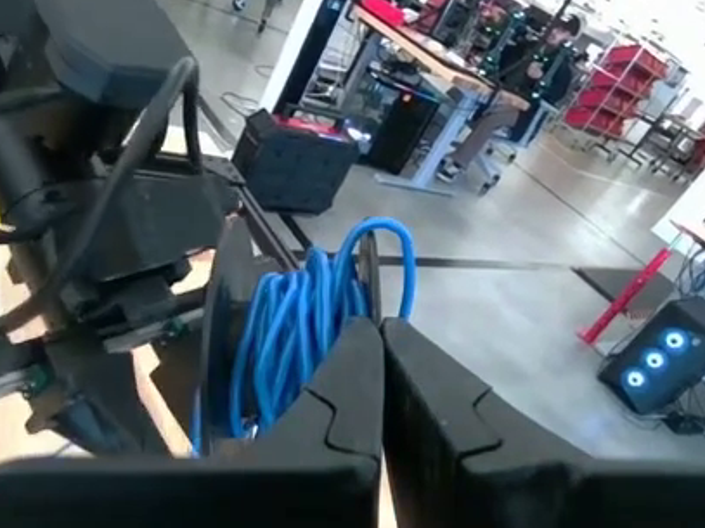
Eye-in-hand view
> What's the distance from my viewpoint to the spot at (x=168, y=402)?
About 0.279 m
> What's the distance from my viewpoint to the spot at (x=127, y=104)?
About 0.229 m
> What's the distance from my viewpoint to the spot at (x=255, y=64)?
About 3.791 m
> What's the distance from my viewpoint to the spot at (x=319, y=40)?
About 2.314 m
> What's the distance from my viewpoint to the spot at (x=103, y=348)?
About 0.229 m
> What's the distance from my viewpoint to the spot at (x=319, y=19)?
About 2.255 m
